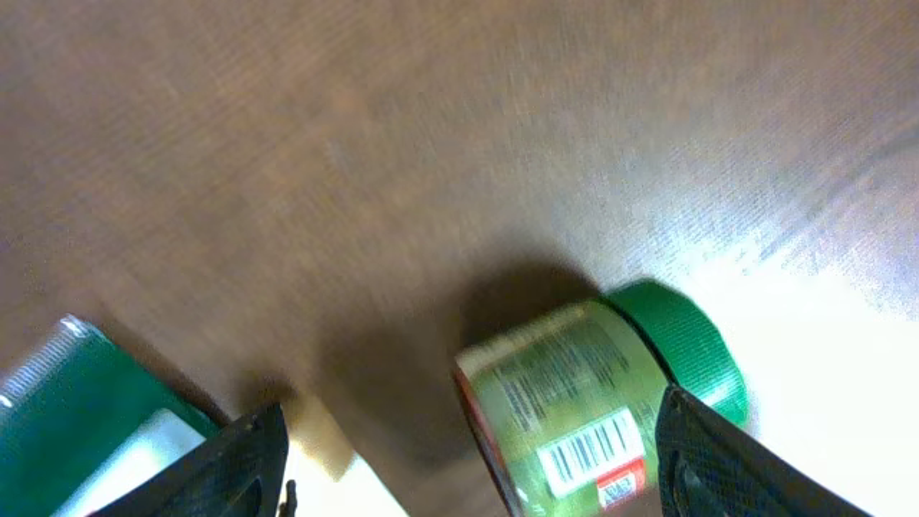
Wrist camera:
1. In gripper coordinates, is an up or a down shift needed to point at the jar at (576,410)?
Down.
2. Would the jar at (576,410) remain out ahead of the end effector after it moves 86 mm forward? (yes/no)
No.
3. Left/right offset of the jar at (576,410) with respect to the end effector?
Right 36 mm.
